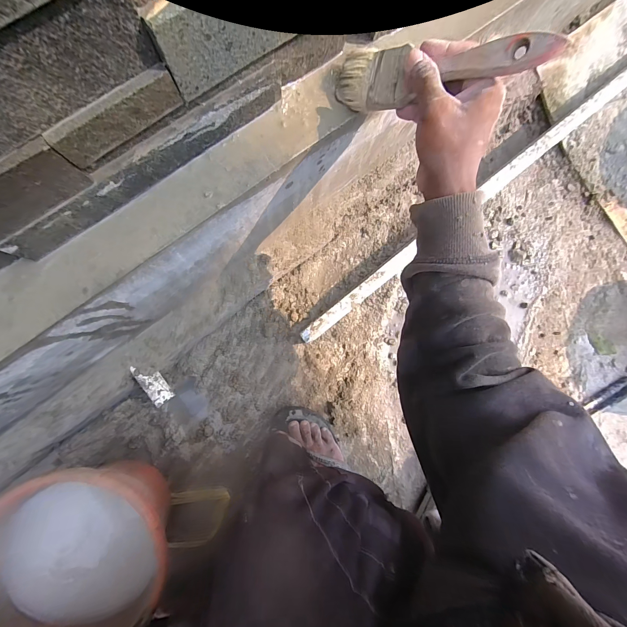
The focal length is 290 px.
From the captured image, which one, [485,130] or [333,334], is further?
[333,334]

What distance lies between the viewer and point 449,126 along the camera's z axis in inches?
9.49

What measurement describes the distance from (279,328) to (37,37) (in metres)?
0.44

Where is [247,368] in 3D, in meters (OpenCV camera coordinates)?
(-0.125, 0.104, 0.548)

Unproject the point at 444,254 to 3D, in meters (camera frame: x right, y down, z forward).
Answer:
(0.125, -0.056, 0.275)

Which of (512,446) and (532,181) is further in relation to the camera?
(532,181)

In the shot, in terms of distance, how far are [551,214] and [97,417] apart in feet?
3.14

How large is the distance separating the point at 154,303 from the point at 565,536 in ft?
1.50

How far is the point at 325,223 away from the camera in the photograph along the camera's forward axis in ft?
1.69

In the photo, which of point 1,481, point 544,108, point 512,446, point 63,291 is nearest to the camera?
point 512,446

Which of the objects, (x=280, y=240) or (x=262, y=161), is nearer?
(x=262, y=161)

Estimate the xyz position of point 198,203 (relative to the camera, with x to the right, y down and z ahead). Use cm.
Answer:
(-12.0, -11.4, 30.1)

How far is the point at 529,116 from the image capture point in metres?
0.59

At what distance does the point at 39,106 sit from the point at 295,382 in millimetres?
476

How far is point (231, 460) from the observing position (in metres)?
0.53

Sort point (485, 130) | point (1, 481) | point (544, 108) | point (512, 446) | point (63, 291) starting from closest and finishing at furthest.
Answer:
point (512, 446) → point (485, 130) → point (63, 291) → point (1, 481) → point (544, 108)

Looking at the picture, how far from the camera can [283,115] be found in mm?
316

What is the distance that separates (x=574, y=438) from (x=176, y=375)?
0.55m

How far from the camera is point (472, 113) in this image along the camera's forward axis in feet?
0.79

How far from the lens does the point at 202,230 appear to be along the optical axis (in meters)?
0.32

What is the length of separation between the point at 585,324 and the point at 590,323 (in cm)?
1.3

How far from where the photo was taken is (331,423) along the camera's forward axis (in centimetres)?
55.1

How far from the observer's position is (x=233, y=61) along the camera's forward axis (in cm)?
24.1
